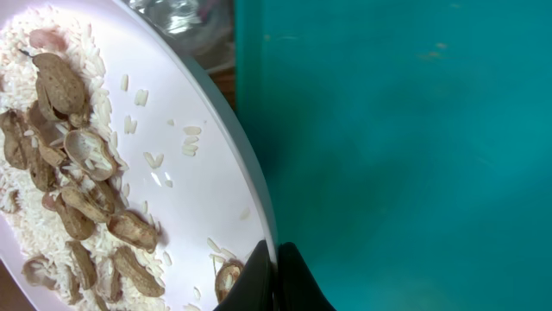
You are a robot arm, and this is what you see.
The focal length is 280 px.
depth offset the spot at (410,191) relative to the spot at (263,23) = -3.3 cm.
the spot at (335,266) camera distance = 20.5 cm.
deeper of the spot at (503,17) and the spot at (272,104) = The spot at (272,104).
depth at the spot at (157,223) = 10.9 cm.
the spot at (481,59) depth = 15.9 cm.
